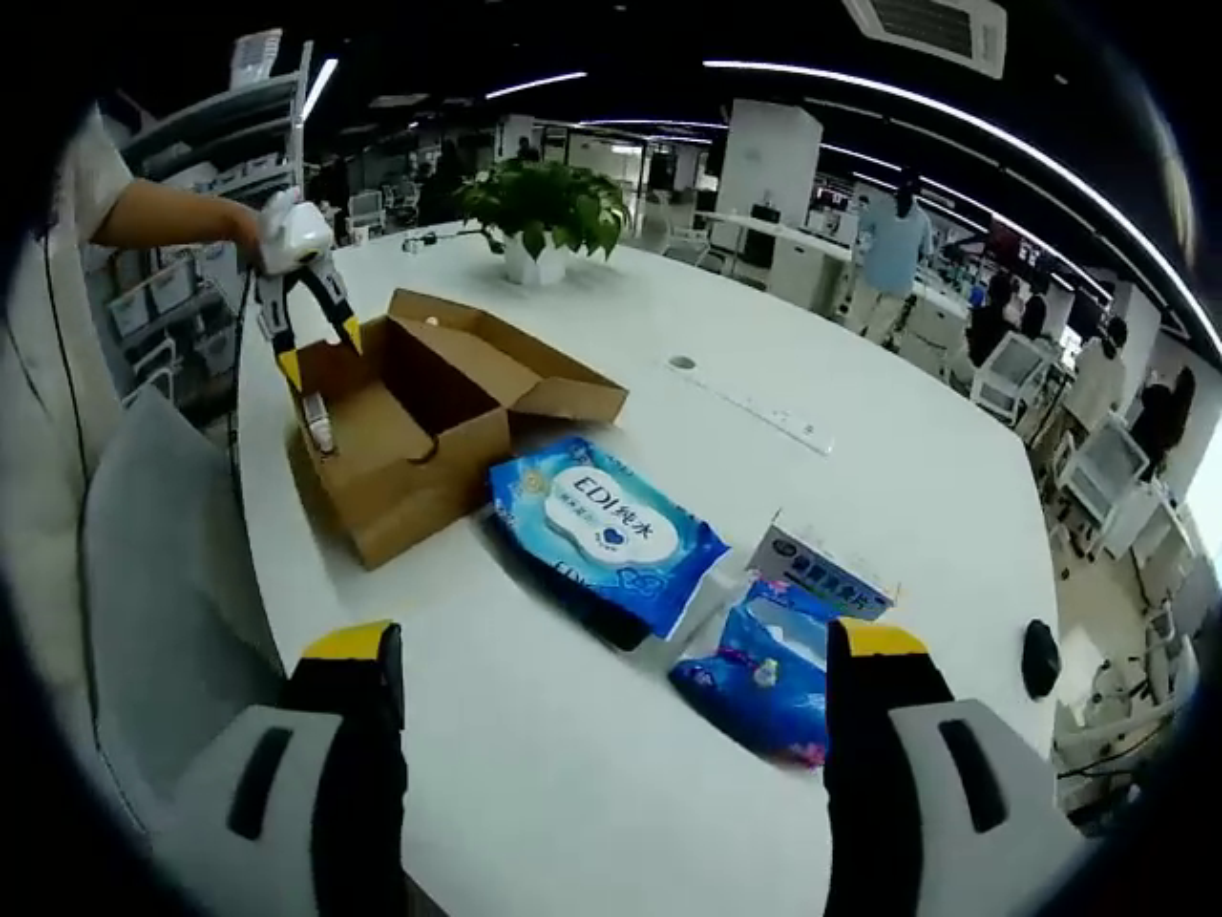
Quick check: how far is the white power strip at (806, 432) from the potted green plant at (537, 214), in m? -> 0.620
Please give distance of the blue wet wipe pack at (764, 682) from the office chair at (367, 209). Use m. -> 5.841
